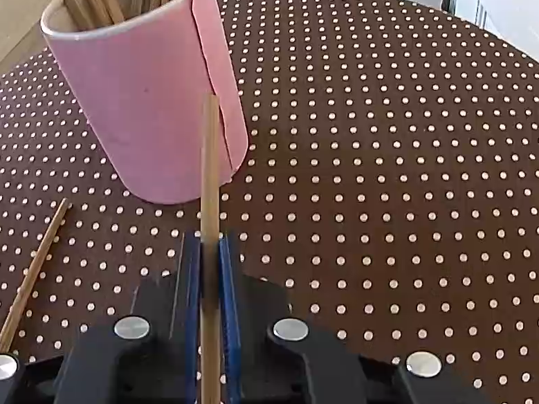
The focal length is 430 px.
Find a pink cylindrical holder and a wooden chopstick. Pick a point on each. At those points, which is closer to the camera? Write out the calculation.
Pink cylindrical holder: pixel (140, 77), depth ≈ 16.9 cm
Wooden chopstick: pixel (17, 309), depth ≈ 19.4 cm
Compare the depths: 16.9 < 19.4
Answer: pink cylindrical holder
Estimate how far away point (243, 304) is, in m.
0.087
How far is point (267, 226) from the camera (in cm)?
20.6
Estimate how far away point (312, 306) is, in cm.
17.3
